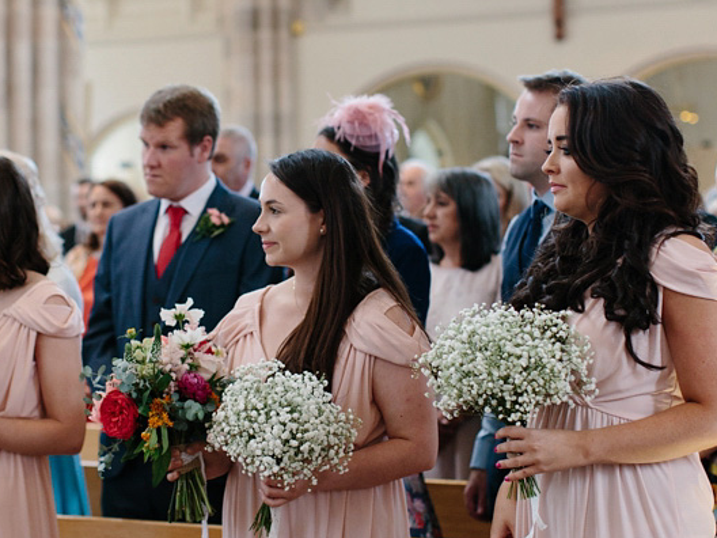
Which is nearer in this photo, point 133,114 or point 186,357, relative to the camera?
point 186,357

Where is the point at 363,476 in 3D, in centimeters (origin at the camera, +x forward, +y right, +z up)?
(274, 1, -42)

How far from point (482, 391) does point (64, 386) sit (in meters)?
1.32

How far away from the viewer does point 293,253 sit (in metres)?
2.81

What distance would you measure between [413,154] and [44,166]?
21.0ft

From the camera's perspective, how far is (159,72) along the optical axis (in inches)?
680

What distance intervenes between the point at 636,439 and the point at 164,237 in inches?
73.8

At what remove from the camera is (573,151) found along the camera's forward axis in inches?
100

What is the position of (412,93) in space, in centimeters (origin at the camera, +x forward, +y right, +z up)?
(1617, 64, 212)

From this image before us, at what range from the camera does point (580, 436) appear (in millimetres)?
2457

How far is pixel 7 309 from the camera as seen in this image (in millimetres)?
3289

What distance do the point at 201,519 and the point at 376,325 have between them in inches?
22.9

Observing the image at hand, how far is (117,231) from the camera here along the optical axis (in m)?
4.05

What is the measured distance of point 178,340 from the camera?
8.86 feet

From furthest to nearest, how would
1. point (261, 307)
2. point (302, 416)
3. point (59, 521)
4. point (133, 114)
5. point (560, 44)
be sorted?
point (133, 114) → point (560, 44) → point (59, 521) → point (261, 307) → point (302, 416)

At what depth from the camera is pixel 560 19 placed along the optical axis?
14.7m

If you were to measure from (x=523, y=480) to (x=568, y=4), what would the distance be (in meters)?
12.8

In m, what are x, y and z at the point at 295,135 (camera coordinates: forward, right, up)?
(15.83, -0.75, 1.58)

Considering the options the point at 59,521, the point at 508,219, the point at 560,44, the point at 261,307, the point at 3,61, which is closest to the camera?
the point at 261,307

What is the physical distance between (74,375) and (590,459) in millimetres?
1417

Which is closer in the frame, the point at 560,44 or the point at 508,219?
the point at 508,219

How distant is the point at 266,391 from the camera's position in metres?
2.56

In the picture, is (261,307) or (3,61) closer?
(261,307)
